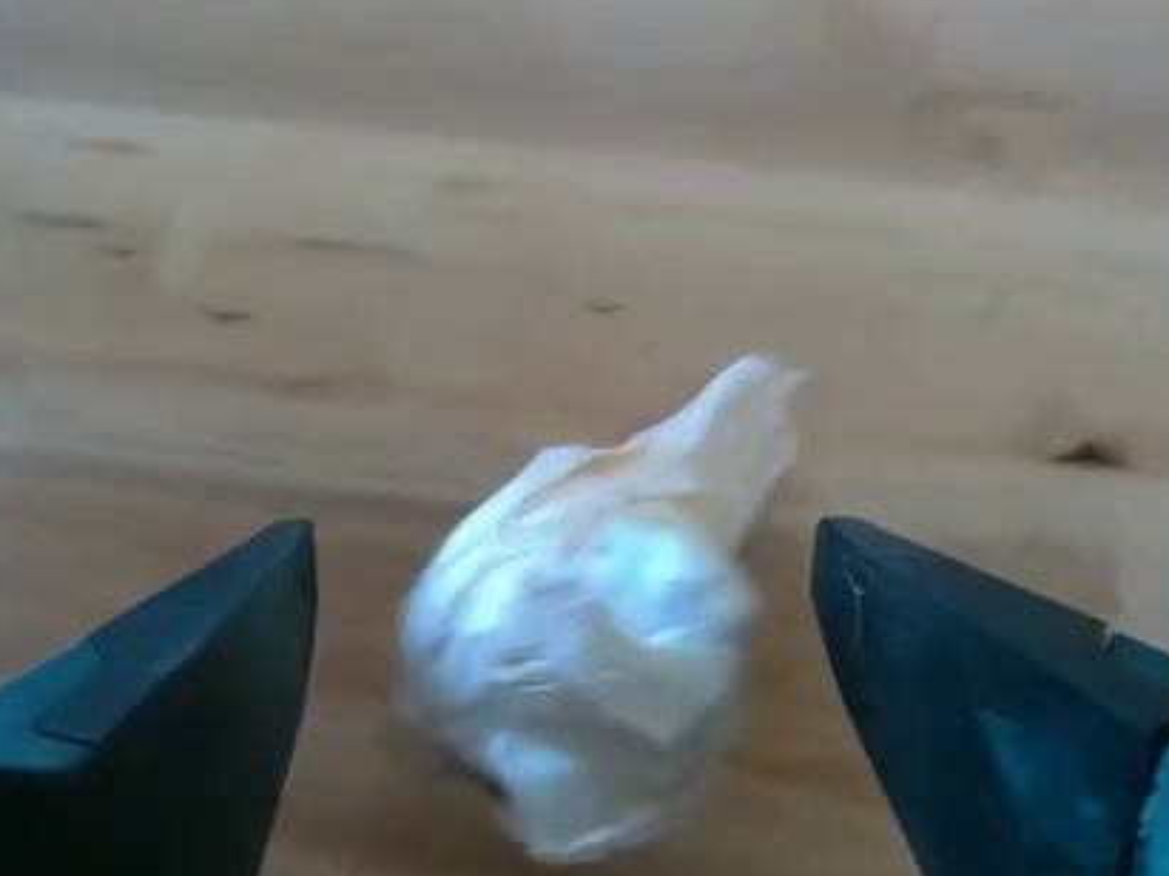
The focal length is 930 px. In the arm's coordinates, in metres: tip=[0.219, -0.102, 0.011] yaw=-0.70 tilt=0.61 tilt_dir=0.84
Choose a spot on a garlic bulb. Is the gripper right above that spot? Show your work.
Garlic bulb: pixel (581, 598)
Where the gripper would land: (584, 557)
Gap right in the picture ≈ -0.002 m
Gap up in the picture ≈ -0.006 m
Picture right, in the arm's axes = (cos(yaw), sin(yaw)) = (cos(-0.70), sin(-0.70)) = (0.765, -0.644)
Picture up, in the arm's axes = (-sin(yaw), cos(yaw)) = (0.644, 0.765)
Move = gap right · picture right + gap up · picture up = -0.002 · (0.765, -0.644) + (-0.006) · (0.644, 0.765) = (-0.005, -0.003) m
New position = tip + move = (0.219, -0.102) + (-0.005, -0.003) = (0.214, -0.105) m
Length of the move = √((-0.005)² + (-0.003)²) = 0.006 m
Lined up (within 0.02 m)? 0.006 < 0.02, so yes
